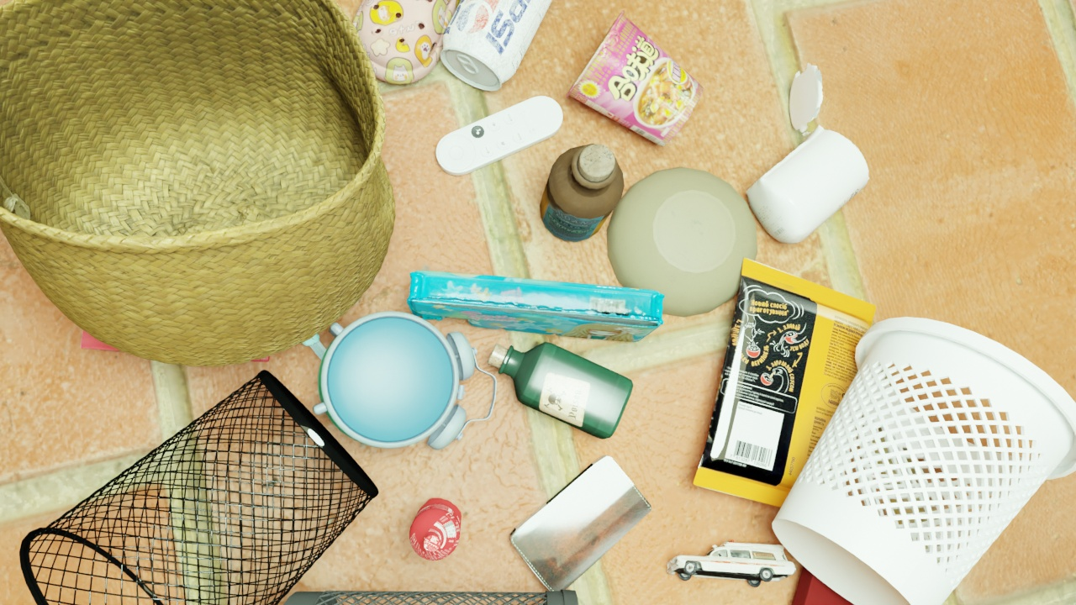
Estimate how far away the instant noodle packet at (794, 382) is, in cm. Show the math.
Edges: (811, 281), (753, 501)
Physical size parallel to the image plane ≈ 22.0 cm
Size in pixels = √((811 - 753)² + (501 - 281)²) = 228 px
Focal length ≈ 770 px
Distance from the camera = focal length × physical size / size in pixels = 770 × 22.0 / 228 = 74.3 cm
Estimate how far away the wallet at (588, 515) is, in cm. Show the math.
Edges: (529, 568), (631, 480)
Physical size parallel to the image plane ≈ 12.7 cm
Size in pixels = √((631 - 529)² + (568 - 480)²) = 135 px
Distance from the camera = focal length × physical size / size in pixels = 770 × 12.7 / 135 = 72.4 cm
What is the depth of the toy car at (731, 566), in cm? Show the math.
Edges: (668, 562), (796, 569)
Physical size parallel to the image plane ≈ 12.1 cm
Size in pixels = √((796 - 668)² + (569 - 562)²) = 128 px
Distance from the camera = focal length × physical size / size in pixels = 770 × 12.1 / 128 = 72.8 cm
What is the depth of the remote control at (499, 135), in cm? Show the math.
Edges: (437, 162), (562, 109)
Physical size parallel to the image plane ≈ 13.6 cm
Size in pixels = √((562 - 437)² + (162 - 109)²) = 136 px
Distance from the camera = focal length × physical size / size in pixels = 770 × 13.6 / 136 = 77.0 cm
